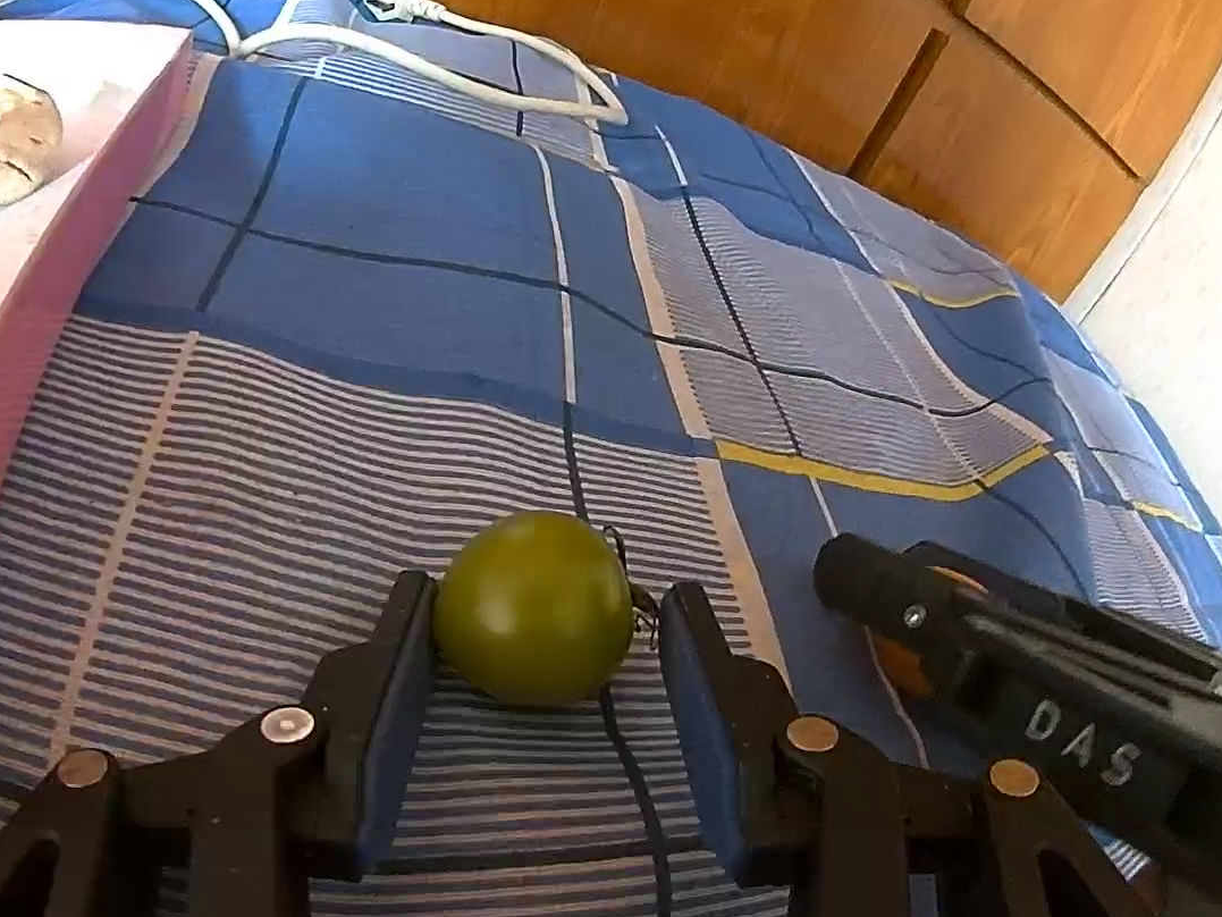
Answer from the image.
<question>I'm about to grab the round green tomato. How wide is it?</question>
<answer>32 millimeters.</answer>
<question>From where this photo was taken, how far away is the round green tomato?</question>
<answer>102 millimeters.</answer>
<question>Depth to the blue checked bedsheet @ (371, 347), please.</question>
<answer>166 millimeters.</answer>
